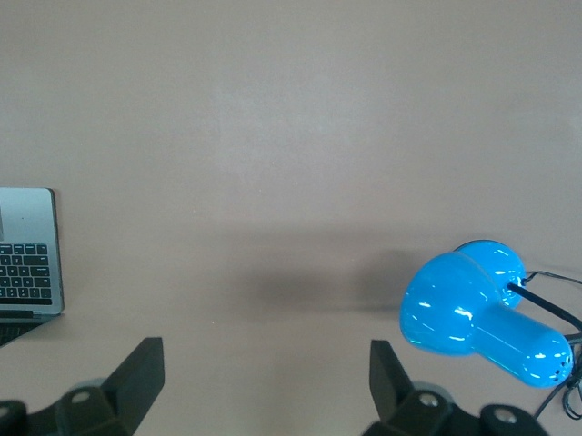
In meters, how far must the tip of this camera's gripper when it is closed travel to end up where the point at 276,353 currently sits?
0.466

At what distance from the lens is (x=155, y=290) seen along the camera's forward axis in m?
0.583

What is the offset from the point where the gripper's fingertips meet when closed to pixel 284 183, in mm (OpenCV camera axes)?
(-4, -117, 392)

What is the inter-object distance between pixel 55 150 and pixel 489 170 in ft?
2.250

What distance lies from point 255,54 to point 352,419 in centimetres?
62.8

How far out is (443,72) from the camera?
0.530m

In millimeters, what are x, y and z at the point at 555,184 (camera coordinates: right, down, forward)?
(417, -55, 554)

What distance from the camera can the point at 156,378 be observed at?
0.471ft

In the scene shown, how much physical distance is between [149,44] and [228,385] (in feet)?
1.867

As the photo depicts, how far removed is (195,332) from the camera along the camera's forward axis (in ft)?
1.946

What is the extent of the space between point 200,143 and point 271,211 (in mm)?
153

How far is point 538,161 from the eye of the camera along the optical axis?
549 millimetres

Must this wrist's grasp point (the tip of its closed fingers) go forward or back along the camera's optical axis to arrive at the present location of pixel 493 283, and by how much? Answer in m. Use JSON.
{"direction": "forward", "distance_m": 0.198}

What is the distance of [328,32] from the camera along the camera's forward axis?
0.523 m

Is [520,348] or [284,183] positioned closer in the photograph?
[520,348]

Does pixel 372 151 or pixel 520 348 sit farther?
pixel 372 151

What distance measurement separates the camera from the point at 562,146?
1.790 feet

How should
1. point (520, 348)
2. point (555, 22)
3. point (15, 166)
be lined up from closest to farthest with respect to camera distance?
point (520, 348)
point (555, 22)
point (15, 166)

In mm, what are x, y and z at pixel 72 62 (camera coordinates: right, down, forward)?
(-337, -240, 531)

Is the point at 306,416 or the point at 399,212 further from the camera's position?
the point at 306,416

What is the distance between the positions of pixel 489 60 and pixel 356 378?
0.554 m

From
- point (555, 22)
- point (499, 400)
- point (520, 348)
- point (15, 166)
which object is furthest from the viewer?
point (499, 400)

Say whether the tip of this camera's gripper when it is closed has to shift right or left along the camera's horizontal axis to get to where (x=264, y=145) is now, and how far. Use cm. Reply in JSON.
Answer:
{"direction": "left", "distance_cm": 3.4}

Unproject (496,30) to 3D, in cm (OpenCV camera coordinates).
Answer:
(30.3, -28.3, 52.1)

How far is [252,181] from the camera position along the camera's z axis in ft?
1.823

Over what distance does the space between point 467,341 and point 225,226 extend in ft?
1.228

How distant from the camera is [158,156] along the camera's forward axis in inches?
21.70
